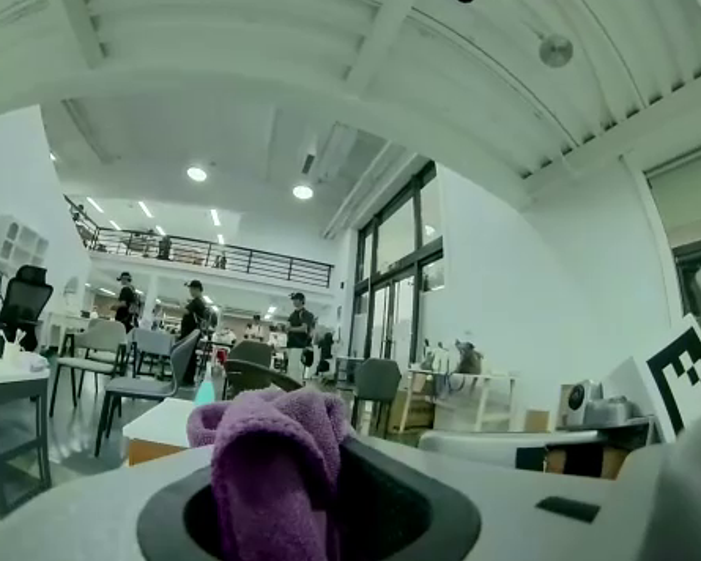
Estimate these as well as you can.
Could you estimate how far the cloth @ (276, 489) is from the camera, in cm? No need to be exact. The cloth @ (276, 489) sits about 6 cm away.
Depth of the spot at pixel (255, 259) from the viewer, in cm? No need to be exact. Estimated at 617 cm.
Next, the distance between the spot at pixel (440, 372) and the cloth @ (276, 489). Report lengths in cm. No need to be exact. 218 cm
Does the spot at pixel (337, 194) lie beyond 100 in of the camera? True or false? True
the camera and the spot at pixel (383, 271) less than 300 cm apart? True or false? False
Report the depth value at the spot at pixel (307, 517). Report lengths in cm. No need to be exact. Looks like 6 cm.
